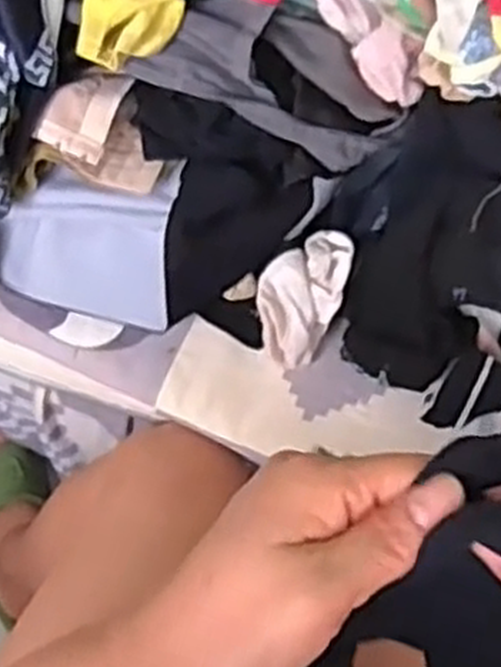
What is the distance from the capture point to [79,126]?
1.971 feet

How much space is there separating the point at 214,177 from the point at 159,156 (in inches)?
1.56

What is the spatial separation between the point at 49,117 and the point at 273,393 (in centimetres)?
23.9

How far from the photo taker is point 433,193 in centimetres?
61.0

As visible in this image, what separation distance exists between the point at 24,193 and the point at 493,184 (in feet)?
1.02

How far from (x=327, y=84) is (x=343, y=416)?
0.23 meters

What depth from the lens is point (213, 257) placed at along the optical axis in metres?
0.61

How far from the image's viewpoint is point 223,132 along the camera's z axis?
1.953 ft

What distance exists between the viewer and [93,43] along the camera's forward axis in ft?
1.83

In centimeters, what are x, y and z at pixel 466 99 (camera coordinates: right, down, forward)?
(14.1, -15.3, 59.4)

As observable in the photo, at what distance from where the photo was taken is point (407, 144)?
0.62 m

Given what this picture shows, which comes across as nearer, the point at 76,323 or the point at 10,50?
the point at 10,50

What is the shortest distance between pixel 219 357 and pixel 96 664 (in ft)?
1.20

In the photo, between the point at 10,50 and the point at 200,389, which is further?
the point at 200,389

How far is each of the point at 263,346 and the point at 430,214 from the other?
0.15 meters

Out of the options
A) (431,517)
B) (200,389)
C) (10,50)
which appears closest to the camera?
(431,517)

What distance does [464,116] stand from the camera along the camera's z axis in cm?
59.8

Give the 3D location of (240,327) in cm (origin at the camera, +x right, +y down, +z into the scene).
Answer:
(-0.7, -0.4, 63.8)

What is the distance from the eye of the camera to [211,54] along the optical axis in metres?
0.57

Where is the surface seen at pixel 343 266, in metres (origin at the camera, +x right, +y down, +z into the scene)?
(0.062, -0.045, 0.620)

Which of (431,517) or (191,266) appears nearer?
(431,517)

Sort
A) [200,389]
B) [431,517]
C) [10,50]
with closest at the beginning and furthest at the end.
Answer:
[431,517], [10,50], [200,389]

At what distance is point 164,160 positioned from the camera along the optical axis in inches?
24.32
